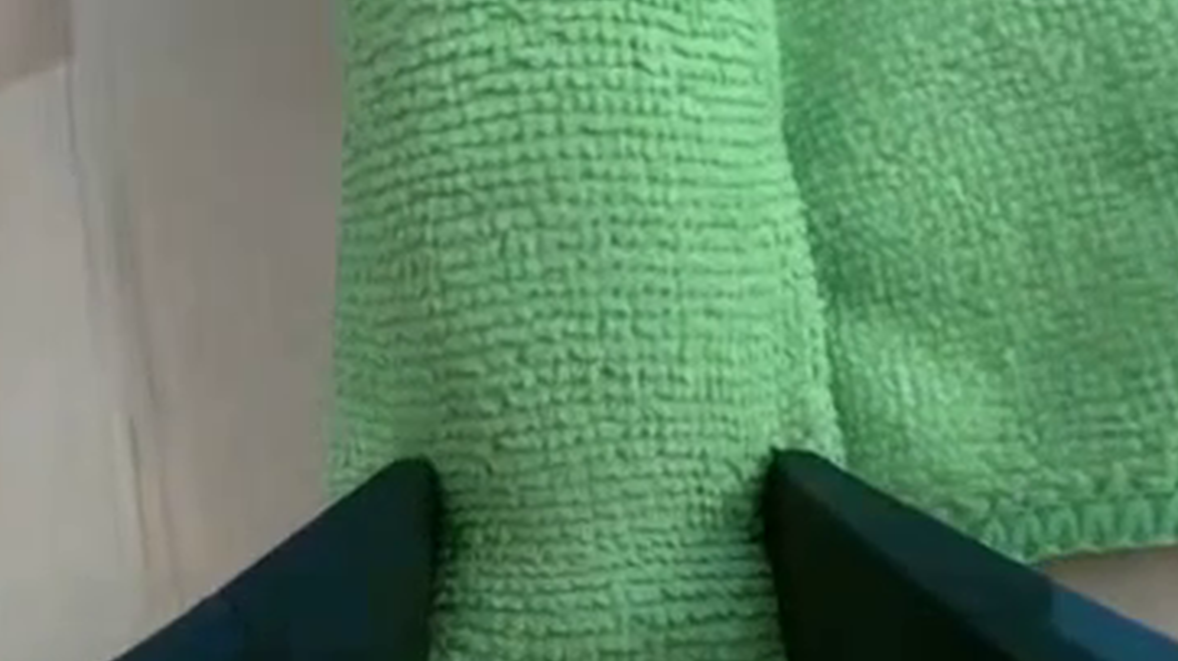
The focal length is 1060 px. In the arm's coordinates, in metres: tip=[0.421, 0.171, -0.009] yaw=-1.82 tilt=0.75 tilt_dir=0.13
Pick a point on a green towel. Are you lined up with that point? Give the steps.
Green towel: pixel (841, 177)
Going straight down, the gripper lands at: (609, 503)
Offset right in the picture ≈ 0.026 m
Offset up in the picture ≈ 0.045 m
Picture right, in the arm's axes = (cos(yaw), sin(yaw)) = (cos(-1.82), sin(-1.82)) = (-0.247, -0.969)
Picture up, in the arm's axes = (-sin(yaw), cos(yaw)) = (0.969, -0.247)
Move = offset right × picture right + offset up × picture up = 0.026 × (-0.247, -0.969) + 0.045 × (0.969, -0.247) = (0.037, -0.036) m
Target = tip + move = (0.421, 0.171) + (0.037, -0.036) = (0.458, 0.135) m
Length of the move = √(0.037² + (-0.036)²) = 0.052 m
Lined up (within 0.02 m)? 0.052 ≥ 0.02, so no
